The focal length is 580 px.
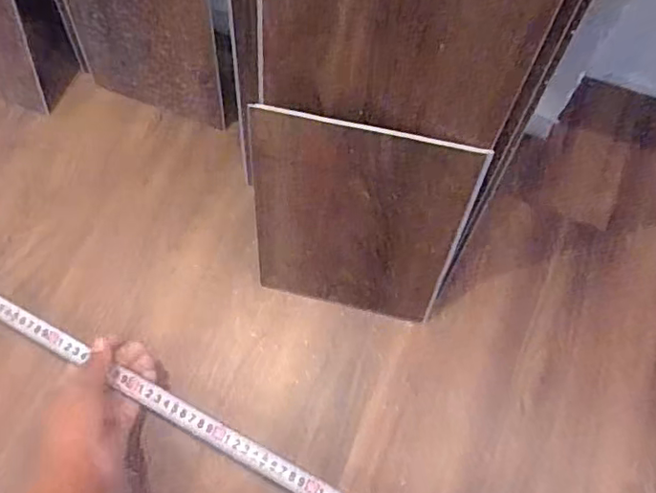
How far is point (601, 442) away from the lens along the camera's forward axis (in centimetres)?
59.6

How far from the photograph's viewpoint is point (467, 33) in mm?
363

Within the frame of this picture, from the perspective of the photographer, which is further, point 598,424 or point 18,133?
point 18,133

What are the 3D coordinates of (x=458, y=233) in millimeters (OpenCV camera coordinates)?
(113, -12, 505)

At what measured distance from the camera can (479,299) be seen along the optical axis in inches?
25.58

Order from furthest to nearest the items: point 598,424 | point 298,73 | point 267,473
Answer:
point 598,424 → point 267,473 → point 298,73

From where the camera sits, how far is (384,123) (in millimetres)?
441

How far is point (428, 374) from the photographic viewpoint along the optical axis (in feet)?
2.048

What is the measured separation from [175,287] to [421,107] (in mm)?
370

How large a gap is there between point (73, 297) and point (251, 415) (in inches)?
9.59

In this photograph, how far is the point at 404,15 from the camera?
1.216 feet

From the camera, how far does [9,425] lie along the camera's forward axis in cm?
60.8

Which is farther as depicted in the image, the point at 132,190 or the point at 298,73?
the point at 132,190

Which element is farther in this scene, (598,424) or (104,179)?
(104,179)

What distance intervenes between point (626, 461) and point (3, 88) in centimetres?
82.5

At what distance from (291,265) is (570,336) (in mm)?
313

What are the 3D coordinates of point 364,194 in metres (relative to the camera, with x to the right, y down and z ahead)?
(0.031, -0.044, 0.495)

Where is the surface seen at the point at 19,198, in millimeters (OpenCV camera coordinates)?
(-368, -57, 691)

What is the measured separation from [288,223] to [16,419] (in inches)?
14.15

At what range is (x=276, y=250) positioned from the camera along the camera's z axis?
590mm

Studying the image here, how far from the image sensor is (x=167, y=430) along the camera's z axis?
59.9cm

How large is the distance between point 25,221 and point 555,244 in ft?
2.023

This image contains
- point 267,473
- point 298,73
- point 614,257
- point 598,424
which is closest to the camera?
point 298,73
